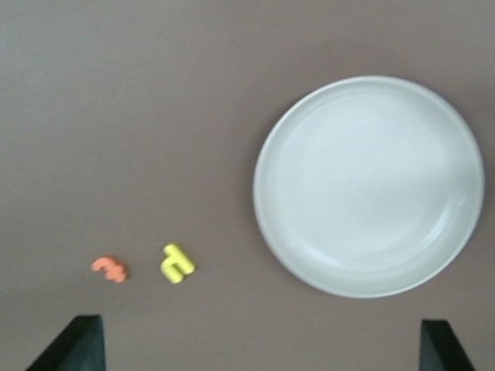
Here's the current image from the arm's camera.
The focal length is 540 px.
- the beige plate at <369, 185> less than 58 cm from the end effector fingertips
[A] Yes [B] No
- A
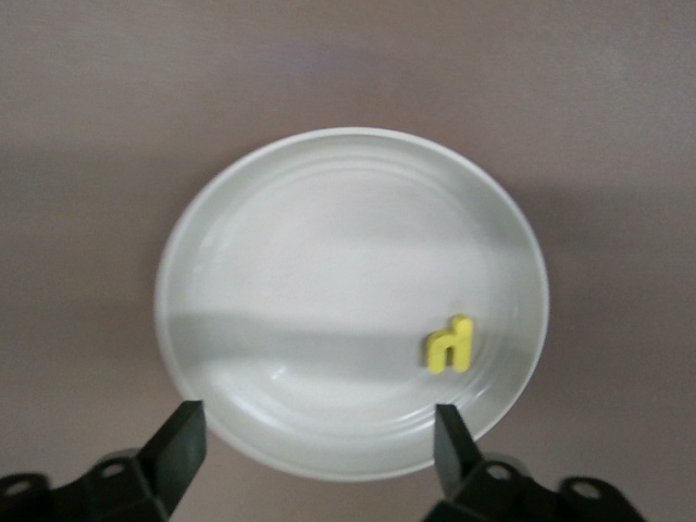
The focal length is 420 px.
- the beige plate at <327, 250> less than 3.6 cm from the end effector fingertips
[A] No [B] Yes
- A
